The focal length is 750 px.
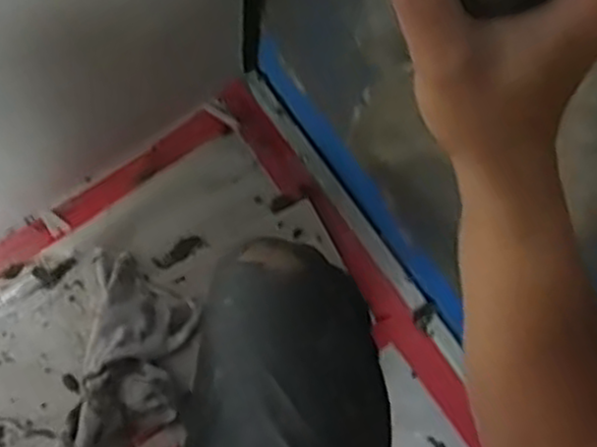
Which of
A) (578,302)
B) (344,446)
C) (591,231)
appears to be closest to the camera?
(578,302)

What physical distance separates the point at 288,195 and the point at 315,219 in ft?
0.15

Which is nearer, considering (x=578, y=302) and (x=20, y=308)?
(x=578, y=302)

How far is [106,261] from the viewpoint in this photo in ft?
3.06

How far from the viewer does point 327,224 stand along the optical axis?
3.188ft

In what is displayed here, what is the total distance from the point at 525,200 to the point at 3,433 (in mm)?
753

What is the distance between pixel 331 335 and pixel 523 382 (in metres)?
0.27

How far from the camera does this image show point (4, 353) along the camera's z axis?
90.5 centimetres

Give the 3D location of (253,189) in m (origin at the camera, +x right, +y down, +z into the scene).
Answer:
(-0.058, -0.043, 0.958)

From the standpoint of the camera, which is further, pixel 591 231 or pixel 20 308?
pixel 20 308

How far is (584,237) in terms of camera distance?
0.54 meters

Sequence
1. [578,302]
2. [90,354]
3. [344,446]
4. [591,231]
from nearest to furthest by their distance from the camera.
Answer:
[578,302] < [591,231] < [344,446] < [90,354]

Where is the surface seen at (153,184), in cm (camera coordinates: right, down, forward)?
(-18.3, -4.9, 94.7)

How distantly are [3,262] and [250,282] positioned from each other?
0.40 meters

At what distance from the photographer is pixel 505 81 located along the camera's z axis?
0.29 meters

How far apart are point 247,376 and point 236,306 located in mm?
69

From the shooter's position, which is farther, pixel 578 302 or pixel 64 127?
pixel 64 127

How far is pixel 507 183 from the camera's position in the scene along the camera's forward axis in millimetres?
337

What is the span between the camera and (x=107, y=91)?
0.90 m

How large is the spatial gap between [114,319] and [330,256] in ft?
0.92

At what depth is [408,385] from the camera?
0.92 m

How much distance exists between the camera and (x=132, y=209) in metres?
0.94

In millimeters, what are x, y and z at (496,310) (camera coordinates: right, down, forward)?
(100, 45, 389)
